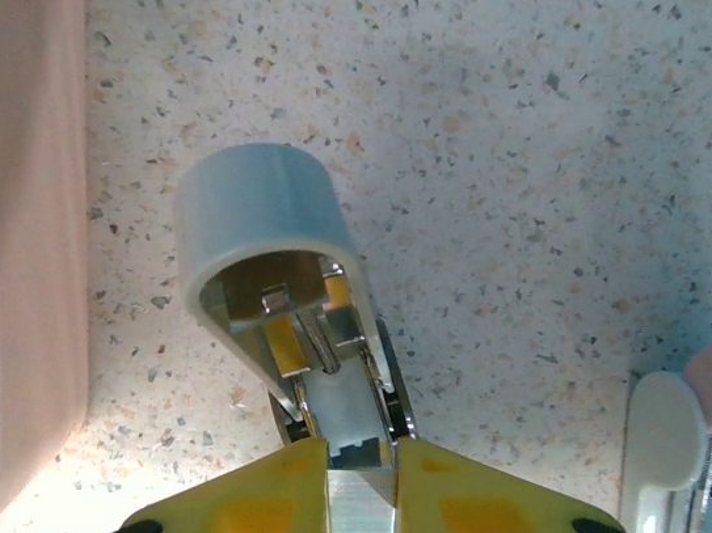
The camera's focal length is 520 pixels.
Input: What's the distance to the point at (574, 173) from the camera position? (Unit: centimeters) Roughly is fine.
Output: The point at (574, 173) sits about 13cm away.
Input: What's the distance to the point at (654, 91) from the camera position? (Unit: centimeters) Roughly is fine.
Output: The point at (654, 91) sits about 13cm away.
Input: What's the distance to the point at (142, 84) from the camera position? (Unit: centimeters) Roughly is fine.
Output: The point at (142, 84) sits about 13cm away.
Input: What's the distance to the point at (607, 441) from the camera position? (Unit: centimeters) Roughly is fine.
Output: The point at (607, 441) sits about 13cm away.
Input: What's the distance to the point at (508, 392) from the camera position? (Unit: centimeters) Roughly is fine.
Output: The point at (508, 392) sits about 13cm away.
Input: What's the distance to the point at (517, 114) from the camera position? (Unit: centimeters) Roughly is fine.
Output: The point at (517, 114) sits about 13cm away.
